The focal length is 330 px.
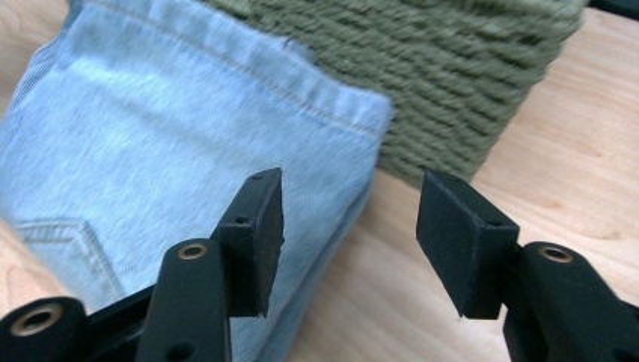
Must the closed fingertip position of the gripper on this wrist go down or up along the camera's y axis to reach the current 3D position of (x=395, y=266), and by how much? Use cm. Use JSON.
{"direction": "down", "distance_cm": 4.1}

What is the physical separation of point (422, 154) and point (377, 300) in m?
0.085

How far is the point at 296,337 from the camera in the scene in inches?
6.38

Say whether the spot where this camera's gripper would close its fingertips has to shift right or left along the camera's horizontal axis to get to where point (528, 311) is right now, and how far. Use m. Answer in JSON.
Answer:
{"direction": "right", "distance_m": 0.033}

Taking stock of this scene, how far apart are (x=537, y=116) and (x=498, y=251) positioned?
0.218m

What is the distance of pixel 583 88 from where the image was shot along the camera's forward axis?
0.259 m

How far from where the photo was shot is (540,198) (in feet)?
0.668

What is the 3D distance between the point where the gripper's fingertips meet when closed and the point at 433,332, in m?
0.097

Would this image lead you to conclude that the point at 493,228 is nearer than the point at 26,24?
Yes

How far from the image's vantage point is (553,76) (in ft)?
0.875

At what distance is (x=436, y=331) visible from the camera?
0.162m

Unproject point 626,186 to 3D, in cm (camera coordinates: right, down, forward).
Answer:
(19.6, 0.4, 20.8)

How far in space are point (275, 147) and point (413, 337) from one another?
0.115 meters

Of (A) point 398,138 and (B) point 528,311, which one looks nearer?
(B) point 528,311

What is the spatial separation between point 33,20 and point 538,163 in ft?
1.509

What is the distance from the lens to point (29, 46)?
29.6 cm

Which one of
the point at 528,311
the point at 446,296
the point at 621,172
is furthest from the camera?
the point at 621,172

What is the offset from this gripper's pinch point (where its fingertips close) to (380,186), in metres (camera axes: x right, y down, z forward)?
(0.031, -0.003, 0.097)

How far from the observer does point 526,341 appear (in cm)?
6.4

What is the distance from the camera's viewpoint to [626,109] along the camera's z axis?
24.5cm

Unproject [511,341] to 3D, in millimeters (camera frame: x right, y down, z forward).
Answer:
(40, 34, 68)

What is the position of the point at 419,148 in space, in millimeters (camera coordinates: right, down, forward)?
(58, -18, 188)

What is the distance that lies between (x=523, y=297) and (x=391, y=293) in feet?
0.366

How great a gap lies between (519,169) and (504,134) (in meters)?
0.030

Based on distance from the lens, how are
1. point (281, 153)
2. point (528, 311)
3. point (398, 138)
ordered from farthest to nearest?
point (398, 138)
point (281, 153)
point (528, 311)

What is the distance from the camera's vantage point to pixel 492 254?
7.3 cm
